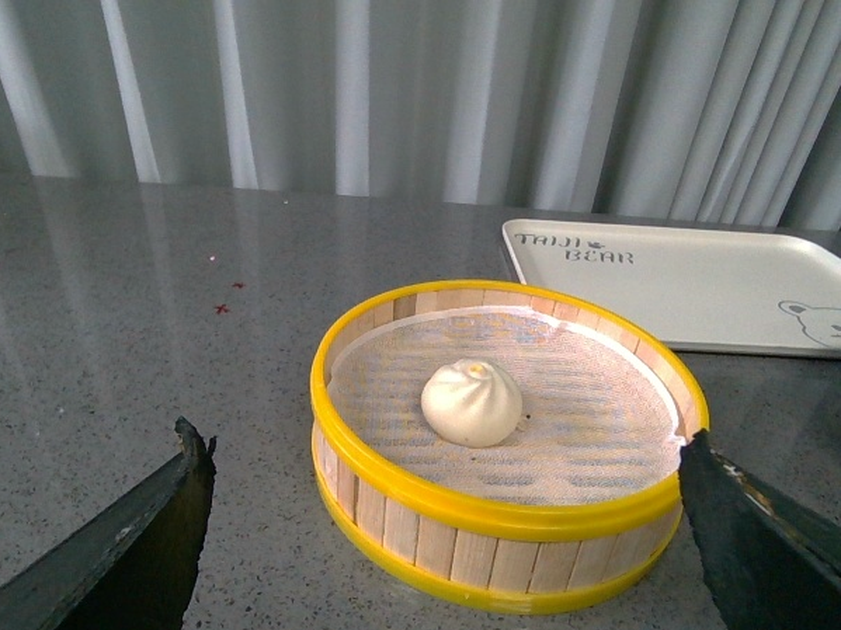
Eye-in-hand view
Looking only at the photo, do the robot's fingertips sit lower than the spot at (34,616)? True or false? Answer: false
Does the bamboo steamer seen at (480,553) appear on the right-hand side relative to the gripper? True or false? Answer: true
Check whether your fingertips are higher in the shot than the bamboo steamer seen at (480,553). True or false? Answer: true
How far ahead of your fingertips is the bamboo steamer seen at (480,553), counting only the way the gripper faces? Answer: 9.0cm
